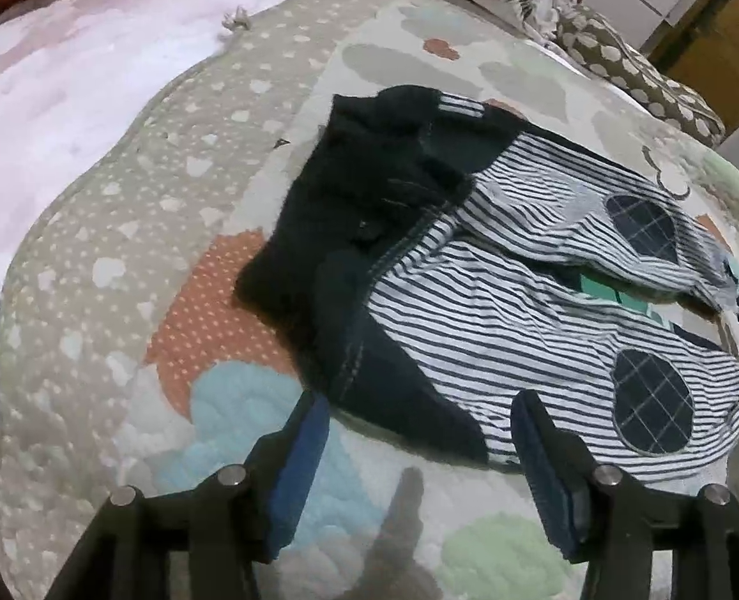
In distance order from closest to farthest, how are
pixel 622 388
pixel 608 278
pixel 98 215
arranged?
1. pixel 98 215
2. pixel 622 388
3. pixel 608 278

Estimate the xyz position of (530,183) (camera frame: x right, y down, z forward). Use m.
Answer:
(0.128, -0.095, 0.289)

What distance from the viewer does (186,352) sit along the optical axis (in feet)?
0.52

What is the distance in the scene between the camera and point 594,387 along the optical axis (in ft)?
0.71

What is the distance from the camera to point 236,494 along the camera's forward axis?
7.0 centimetres

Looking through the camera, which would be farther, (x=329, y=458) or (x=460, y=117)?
(x=460, y=117)

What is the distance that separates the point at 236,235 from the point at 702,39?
3045 mm

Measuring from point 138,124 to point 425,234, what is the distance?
0.666ft

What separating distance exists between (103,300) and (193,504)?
12.7 centimetres

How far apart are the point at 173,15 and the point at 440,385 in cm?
45.2

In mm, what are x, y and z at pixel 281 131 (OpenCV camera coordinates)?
(-64, -117, 253)

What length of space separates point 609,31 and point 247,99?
0.68 metres

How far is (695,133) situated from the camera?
53.5 cm

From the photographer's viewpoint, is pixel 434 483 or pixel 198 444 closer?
pixel 198 444

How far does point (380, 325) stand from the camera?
7.58 inches

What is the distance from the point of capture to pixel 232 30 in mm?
285

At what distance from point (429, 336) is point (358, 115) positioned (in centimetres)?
14.7

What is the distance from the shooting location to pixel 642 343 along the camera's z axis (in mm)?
249

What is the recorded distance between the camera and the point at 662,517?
5.5 cm

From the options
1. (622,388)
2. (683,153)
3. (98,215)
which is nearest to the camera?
(98,215)

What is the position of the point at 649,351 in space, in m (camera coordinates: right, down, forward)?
(0.216, 0.042, 0.248)

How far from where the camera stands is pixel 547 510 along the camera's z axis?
0.244 feet
